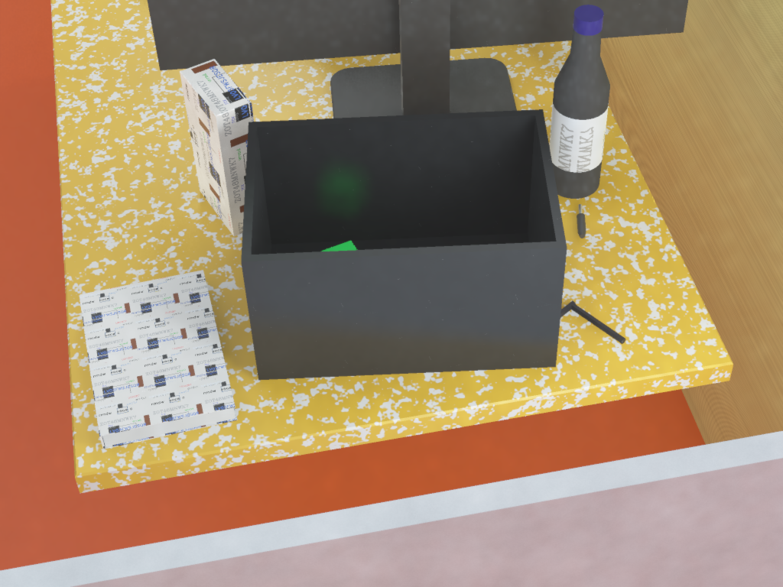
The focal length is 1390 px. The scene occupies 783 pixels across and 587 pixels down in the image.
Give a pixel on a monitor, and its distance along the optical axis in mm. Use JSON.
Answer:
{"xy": [388, 33], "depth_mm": 1595}

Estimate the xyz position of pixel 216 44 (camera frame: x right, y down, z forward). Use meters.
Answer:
(-0.200, -0.283, 1.586)

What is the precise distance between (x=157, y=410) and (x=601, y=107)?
566mm

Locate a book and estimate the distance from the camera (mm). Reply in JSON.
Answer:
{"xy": [155, 359], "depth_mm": 1398}

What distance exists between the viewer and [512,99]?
1683 millimetres

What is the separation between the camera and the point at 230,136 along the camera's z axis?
144.9 centimetres

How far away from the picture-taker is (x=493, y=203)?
150.1 centimetres

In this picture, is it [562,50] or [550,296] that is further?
[562,50]

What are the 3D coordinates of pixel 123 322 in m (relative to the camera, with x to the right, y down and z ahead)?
(-0.276, 0.030, 1.433)

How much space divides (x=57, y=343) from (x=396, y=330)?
1.096m

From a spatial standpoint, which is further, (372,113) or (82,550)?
(82,550)

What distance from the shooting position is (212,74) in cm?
146.8

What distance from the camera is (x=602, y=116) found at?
1.499 metres

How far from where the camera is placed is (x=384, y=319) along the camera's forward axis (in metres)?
1.345

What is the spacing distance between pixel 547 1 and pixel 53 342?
110.8 centimetres

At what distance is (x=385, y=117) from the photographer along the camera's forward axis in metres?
1.417

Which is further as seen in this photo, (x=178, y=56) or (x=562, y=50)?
(x=562, y=50)

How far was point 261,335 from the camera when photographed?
4.448 feet

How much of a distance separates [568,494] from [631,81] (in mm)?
1442
